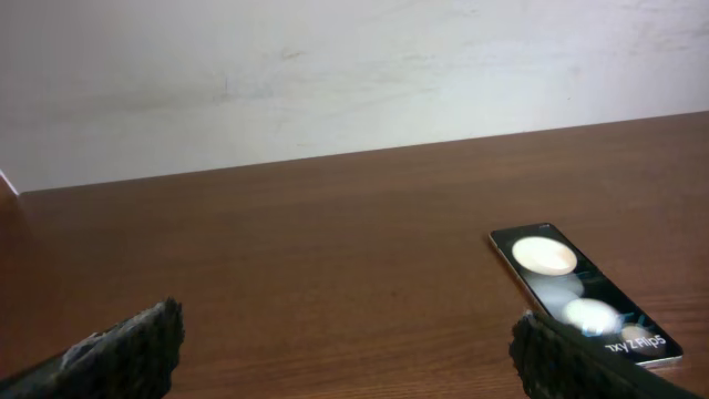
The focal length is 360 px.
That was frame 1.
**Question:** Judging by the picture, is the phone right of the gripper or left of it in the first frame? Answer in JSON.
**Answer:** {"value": "right"}

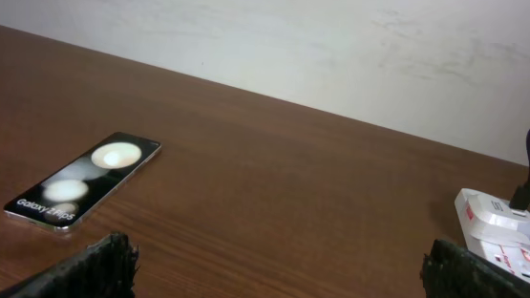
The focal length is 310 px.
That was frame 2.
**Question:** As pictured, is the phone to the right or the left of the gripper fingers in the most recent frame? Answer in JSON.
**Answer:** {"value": "left"}

